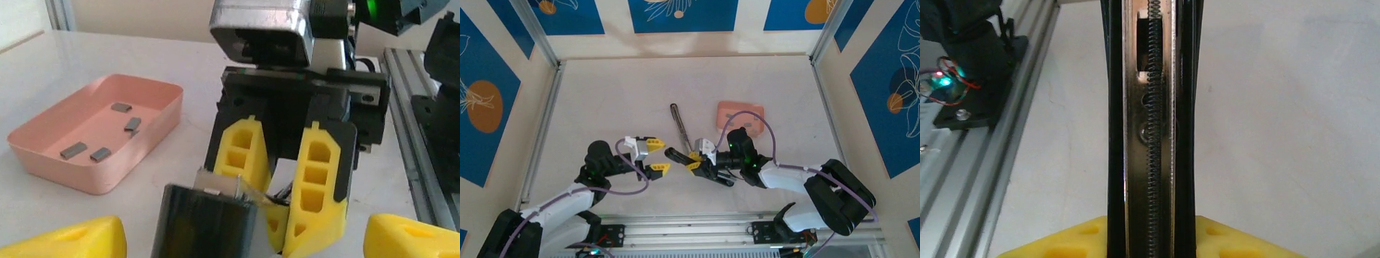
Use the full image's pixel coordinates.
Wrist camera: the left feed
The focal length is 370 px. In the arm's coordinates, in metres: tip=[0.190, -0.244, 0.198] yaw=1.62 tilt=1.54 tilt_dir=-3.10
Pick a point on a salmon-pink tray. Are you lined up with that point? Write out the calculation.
Salmon-pink tray: pixel (127, 163)
Going straight down, the gripper lands at: (244, 233)
Gap right in the image: about -0.124 m
Gap up in the image: about 0.241 m
Image right, in the arm's axes = (cos(yaw), sin(yaw)) = (cos(1.62), sin(1.62)) = (-0.049, 0.999)
Image up, in the arm's axes = (-sin(yaw), cos(yaw)) = (-0.999, -0.049)
Move = gap right * image right + gap up * image up = -0.124 * (-0.049, 0.999) + 0.241 * (-0.999, -0.049) = (-0.235, -0.136) m
Target = tip + move = (0.190, -0.244) + (-0.235, -0.136) = (-0.045, -0.380) m
Length of the move = sqrt((-0.235)^2 + (-0.136)^2) = 0.272 m
Lined up (within 0.02 m)? 0.272 >= 0.02, so no
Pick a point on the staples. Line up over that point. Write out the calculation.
Staples: pixel (133, 123)
Going straight down, the gripper lands at: (244, 233)
Gap right in the image: about -0.142 m
Gap up in the image: about 0.334 m
Image right, in the arm's axes = (cos(yaw), sin(yaw)) = (cos(1.62), sin(1.62)) = (-0.049, 0.999)
Image up, in the arm's axes = (-sin(yaw), cos(yaw)) = (-0.999, -0.049)
Move = gap right * image right + gap up * image up = -0.142 * (-0.049, 0.999) + 0.334 * (-0.999, -0.049) = (-0.327, -0.158) m
Target = tip + move = (0.190, -0.244) + (-0.327, -0.158) = (-0.137, -0.402) m
Length of the move = sqrt((-0.327)^2 + (-0.158)^2) = 0.363 m
Lined up before the move (within 0.02 m)? 0.363 >= 0.02, so no
